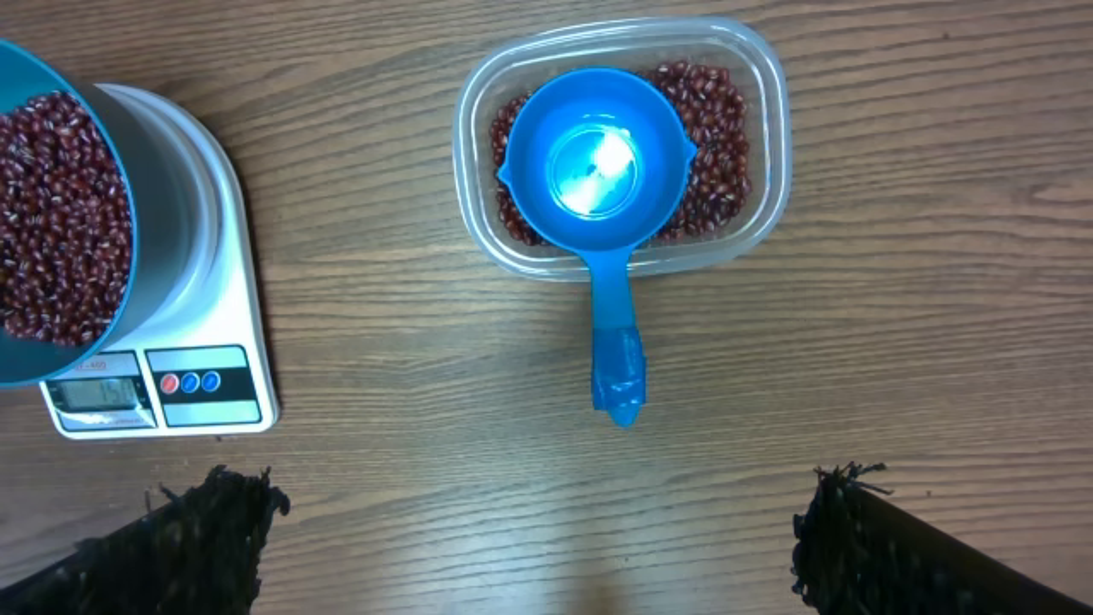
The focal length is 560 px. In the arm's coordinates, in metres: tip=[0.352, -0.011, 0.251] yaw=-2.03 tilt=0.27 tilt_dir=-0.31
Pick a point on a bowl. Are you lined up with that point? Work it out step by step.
Bowl: at (632, 43)
Going straight down, the gripper lands at: (560, 295)
Offset right in the image ≈ 0.034 m
Offset up in the image ≈ 0.130 m
Image right, in the arm's axes = (cos(yaw), sin(yaw)) = (cos(-2.03), sin(-2.03)) = (-0.443, -0.896)
Image up, in the arm's axes = (-sin(yaw), cos(yaw)) = (0.896, -0.443)
Move = offset right · image right + offset up · image up = 0.034 · (-0.443, -0.896) + 0.130 · (0.896, -0.443) = (0.101, -0.088) m
New position = tip + move = (0.352, -0.011) + (0.101, -0.088) = (0.453, -0.099) m
Distance to move = √(0.101² + (-0.088)²) = 0.134 m
Lined up (within 0.02 m)? 0.134 ≥ 0.02, so no
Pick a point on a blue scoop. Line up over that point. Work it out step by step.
Blue scoop: at (602, 151)
Going straight down, the gripper lands at: (560, 295)
Offset right in the image ≈ 0.022 m
Offset up in the image ≈ 0.084 m
Image right, in the arm's axes = (cos(yaw), sin(yaw)) = (cos(-2.03), sin(-2.03)) = (-0.443, -0.896)
Image up, in the arm's axes = (-sin(yaw), cos(yaw)) = (0.896, -0.443)
Move = offset right · image right + offset up · image up = 0.022 · (-0.443, -0.896) + 0.084 · (0.896, -0.443) = (0.066, -0.057) m
New position = tip + move = (0.352, -0.011) + (0.066, -0.057) = (0.418, -0.068) m
Distance to move = √(0.066² + (-0.057)²) = 0.087 m
Lined up to begin with (within 0.02 m)? 0.087 ≥ 0.02, so no
